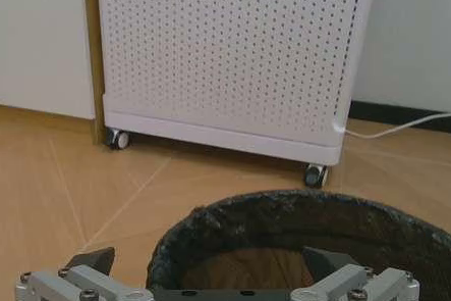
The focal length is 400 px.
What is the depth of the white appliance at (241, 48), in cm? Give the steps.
Real size ~ 54.6 cm
Opposite edges: (103, 48), (360, 48)
Size in the image = 360 - 103 = 257 px
Depth = focal length * real size / size in the image = 400 * 54.6 / 257 = 85.0 cm
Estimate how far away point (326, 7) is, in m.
0.72
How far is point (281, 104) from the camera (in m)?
0.83
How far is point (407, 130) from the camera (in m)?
1.18
